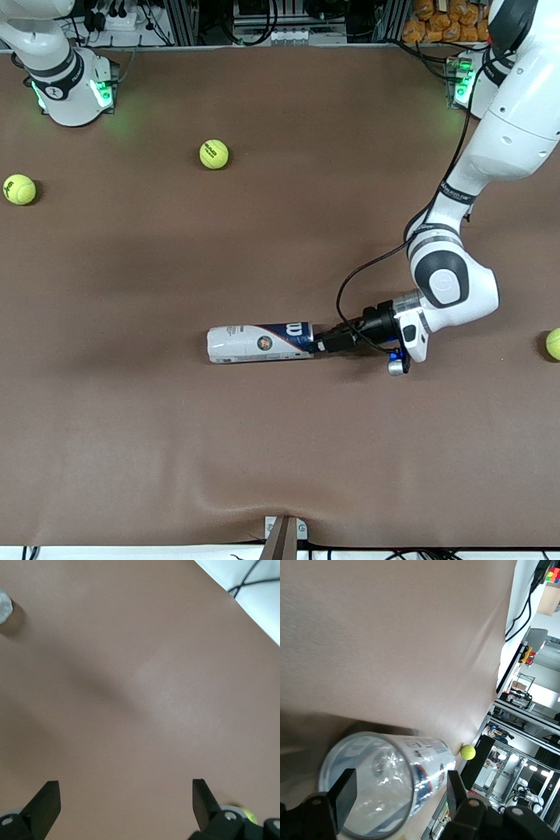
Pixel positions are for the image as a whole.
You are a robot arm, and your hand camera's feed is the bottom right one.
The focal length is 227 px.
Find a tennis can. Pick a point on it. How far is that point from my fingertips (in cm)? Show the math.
Where the fingertips would meet: at (401, 788), depth ≈ 16.4 cm
Tennis can: at (384, 781), depth ≈ 19.3 cm
Ahead = object depth - fingertip depth = 19.3 - 16.4 = 2.9 cm
Right of the fingertips ≈ -1.6 cm
Down from the fingertips ≈ 0.6 cm
Distance = √(ahead² + right² + down²) = √(2.9² + (-1.6)² + 0.6²) = 3.4 cm
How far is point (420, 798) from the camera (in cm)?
16.8
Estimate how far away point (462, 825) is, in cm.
8.9
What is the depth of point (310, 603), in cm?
10.4
